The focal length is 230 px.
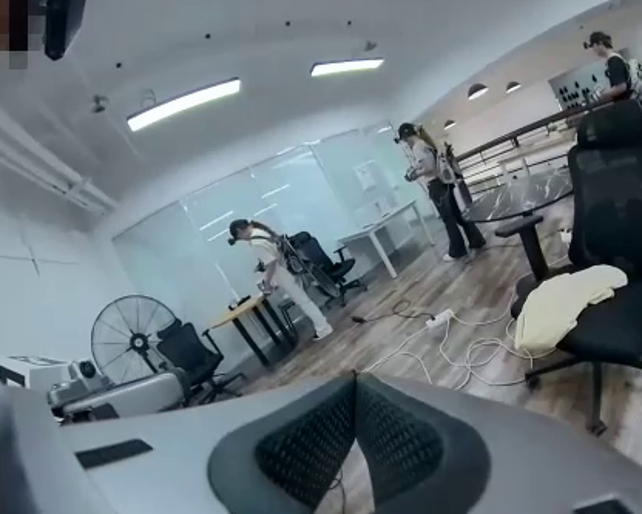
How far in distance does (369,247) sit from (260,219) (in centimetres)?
211.8

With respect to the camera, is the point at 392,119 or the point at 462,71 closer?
the point at 462,71

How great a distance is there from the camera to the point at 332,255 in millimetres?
4230

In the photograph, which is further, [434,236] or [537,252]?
[434,236]

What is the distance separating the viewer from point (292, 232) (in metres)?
4.044

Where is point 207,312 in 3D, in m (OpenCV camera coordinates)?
(-1.728, 0.827, 3.363)

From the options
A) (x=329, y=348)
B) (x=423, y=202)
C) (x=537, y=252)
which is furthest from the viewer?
(x=423, y=202)

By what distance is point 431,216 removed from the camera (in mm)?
5336

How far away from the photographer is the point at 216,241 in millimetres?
3605

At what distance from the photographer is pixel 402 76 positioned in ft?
14.570

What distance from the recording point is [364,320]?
2527 mm

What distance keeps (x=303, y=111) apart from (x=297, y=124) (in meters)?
0.376

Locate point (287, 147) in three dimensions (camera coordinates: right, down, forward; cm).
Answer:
(-67.1, -209.7, 425.5)

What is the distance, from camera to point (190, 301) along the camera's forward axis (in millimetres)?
3304

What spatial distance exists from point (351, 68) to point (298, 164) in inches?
76.73

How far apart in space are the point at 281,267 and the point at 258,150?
2.602 m

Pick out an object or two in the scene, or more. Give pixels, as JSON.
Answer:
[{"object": "cream garment", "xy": [571, 298]}, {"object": "black office chair", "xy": [624, 204]}, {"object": "fan", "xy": [135, 326]}]

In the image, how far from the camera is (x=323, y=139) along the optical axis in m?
4.538
